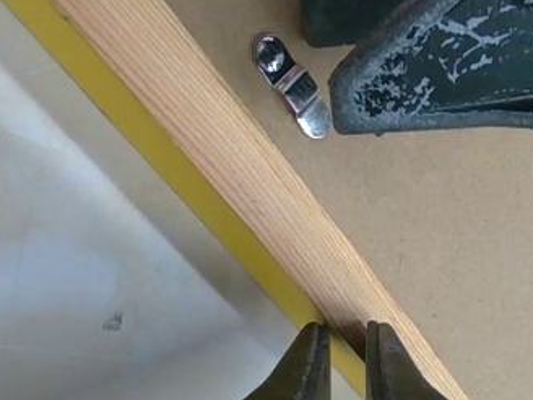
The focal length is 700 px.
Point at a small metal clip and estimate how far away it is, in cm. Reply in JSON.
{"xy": [290, 78], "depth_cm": 14.2}
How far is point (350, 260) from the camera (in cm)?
14.8
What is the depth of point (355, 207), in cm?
16.0
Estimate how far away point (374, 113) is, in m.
0.117
